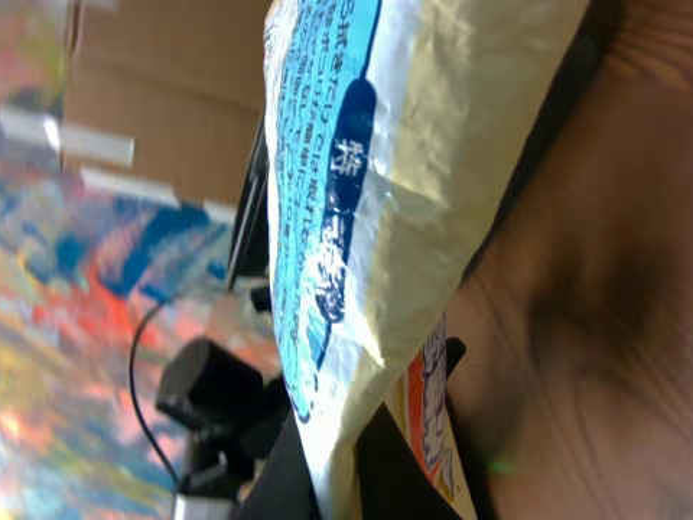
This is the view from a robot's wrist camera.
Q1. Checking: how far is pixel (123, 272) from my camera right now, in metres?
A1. 0.974 metres

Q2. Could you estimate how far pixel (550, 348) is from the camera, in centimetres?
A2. 41.9 centimetres

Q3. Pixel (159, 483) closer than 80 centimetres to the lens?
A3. no

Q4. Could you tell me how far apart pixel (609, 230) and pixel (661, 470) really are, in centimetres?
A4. 18.1 centimetres

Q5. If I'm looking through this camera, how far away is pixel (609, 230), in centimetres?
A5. 39.1 centimetres

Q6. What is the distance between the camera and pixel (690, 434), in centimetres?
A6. 29.2 centimetres

